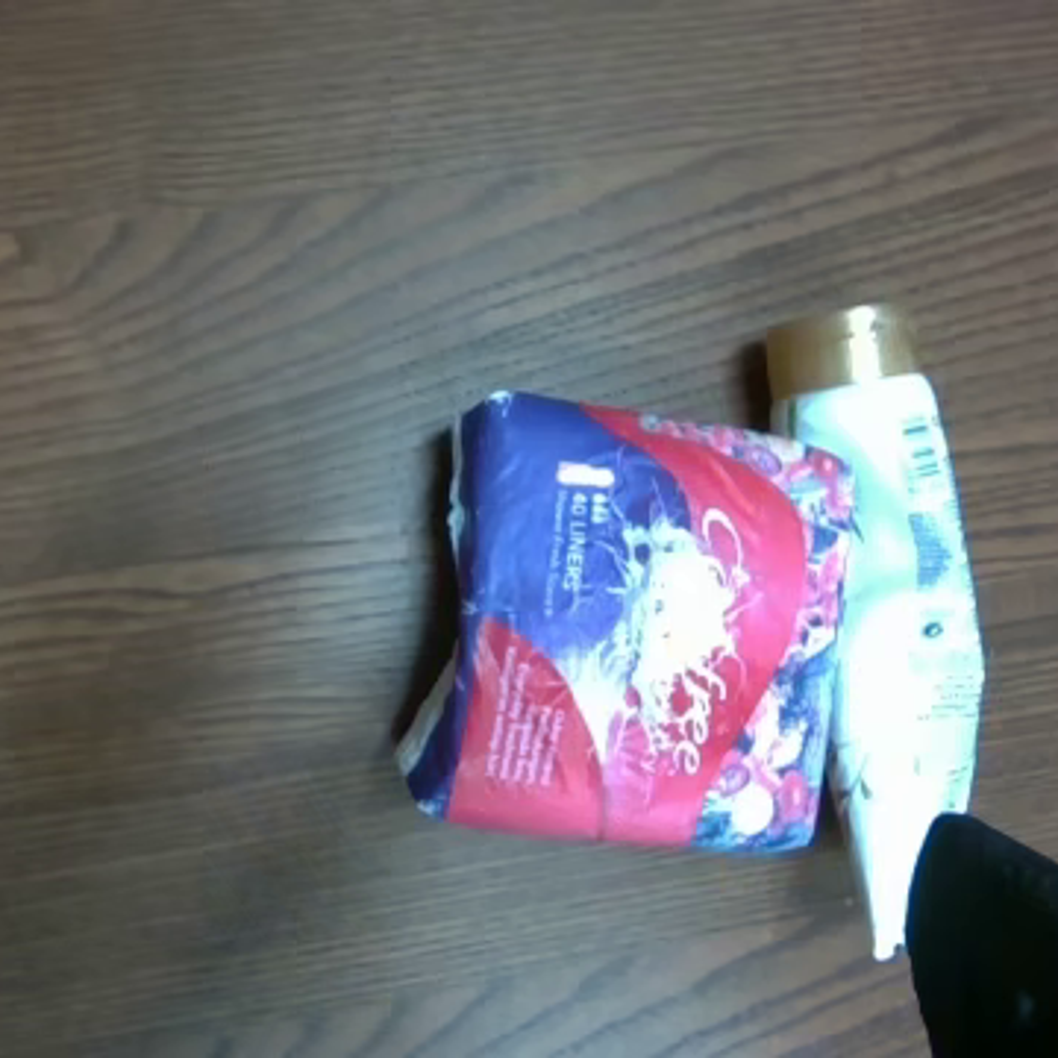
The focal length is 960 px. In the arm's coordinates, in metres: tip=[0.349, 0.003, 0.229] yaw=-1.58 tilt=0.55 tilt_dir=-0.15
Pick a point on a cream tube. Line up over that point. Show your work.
Cream tube: at (850, 392)
Where the gripper would land: (336, 687)
Gap right in the image ~ 0.166 m
Gap up in the image ~ 0.099 m
Image right, in the arm's axes = (cos(yaw), sin(yaw)) = (cos(-1.58), sin(-1.58)) = (-0.009, -1.000)
Image up, in the arm's axes = (-sin(yaw), cos(yaw)) = (1.000, -0.009)
Move = gap right * image right + gap up * image up = 0.166 * (-0.009, -1.000) + 0.099 * (1.000, -0.009) = (0.098, -0.167) m
Goal = tip + move = (0.349, 0.003) + (0.098, -0.167) = (0.447, -0.164) m
Length of the move = sqrt(0.098**2 + (-0.167)**2) = 0.194 m
Lined up before moving (within 0.02 m)? 0.194 >= 0.02, so no
